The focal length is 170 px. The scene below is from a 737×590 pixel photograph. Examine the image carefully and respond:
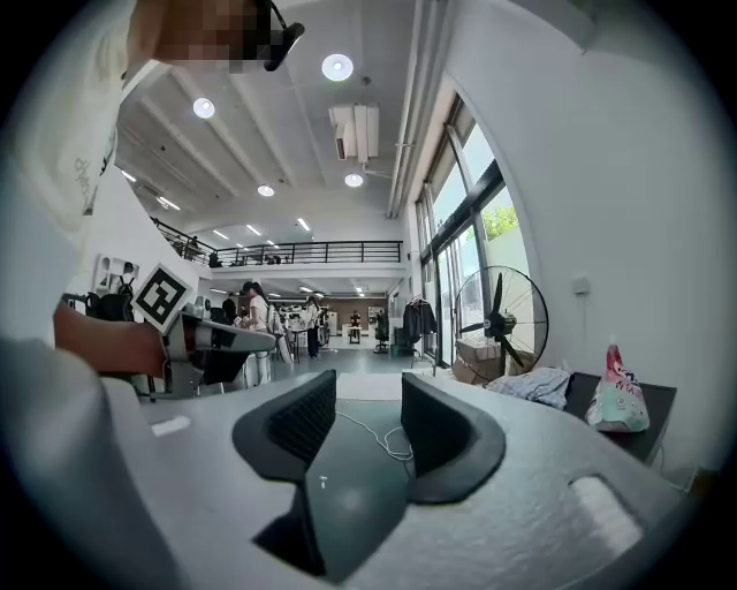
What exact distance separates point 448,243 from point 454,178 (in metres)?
1.154

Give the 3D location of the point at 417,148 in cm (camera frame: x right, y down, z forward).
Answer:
(103.4, -298.2, 300.5)

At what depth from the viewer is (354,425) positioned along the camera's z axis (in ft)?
4.648

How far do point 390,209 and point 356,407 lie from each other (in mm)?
5390

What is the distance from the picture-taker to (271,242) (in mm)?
5454

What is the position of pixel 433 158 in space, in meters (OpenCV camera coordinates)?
(1.412, -2.837, 3.118)

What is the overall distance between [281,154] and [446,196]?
4049 mm

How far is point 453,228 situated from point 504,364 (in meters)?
2.264

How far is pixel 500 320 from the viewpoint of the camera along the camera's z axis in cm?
94.7

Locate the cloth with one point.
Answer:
(537,387)

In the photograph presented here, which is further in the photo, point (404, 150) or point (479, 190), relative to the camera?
point (404, 150)

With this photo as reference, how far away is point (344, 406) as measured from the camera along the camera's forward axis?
5.871ft

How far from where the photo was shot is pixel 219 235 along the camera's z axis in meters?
5.097

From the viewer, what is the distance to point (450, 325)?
2.793 metres

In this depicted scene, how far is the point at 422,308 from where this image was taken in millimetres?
3427

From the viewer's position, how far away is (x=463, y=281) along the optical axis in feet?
8.105

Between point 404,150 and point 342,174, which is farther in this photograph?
point 342,174

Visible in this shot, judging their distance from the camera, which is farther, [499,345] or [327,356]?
[327,356]
